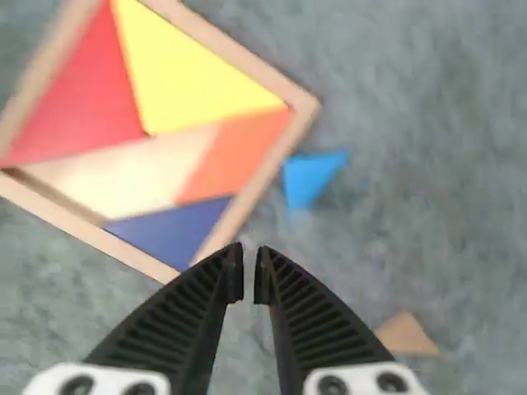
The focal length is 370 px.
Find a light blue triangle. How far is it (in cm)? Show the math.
Pixel: (308, 173)
Edges: (314, 154), (319, 196)
Size in pixels = √((319 − 314)² + (196 − 154)²) = 42 px
Real size ≈ 2.2 cm
Distance from the camera = focal length × real size / size in pixels = 370 × 2.2 / 42 = 19.4 cm
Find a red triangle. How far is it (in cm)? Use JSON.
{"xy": [86, 113], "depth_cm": 17.8}
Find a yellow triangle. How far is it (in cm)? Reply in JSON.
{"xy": [185, 86], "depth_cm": 18.0}
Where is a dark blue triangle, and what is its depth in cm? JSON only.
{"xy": [170, 234], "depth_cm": 19.4}
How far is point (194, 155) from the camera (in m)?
0.189
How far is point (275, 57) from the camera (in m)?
0.189
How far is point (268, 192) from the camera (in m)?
0.200
